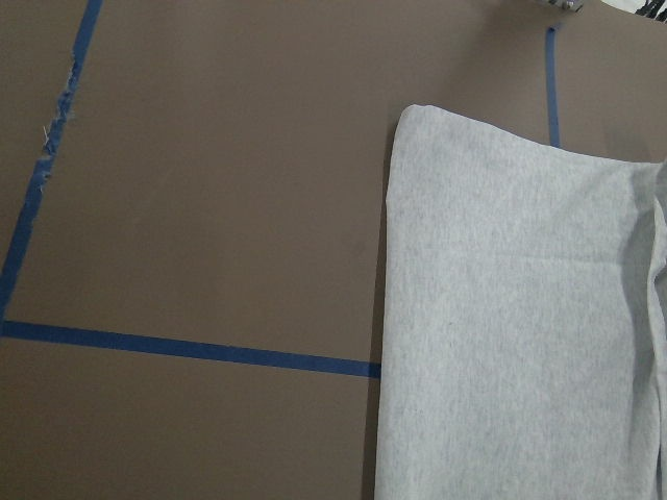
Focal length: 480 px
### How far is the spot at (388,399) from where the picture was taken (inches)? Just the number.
12.9

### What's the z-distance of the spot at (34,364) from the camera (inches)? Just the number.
11.4

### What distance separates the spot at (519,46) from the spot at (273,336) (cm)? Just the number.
35.8

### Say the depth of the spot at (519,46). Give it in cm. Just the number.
45.9

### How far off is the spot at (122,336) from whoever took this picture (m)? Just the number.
0.304

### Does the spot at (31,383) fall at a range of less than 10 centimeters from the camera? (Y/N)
N

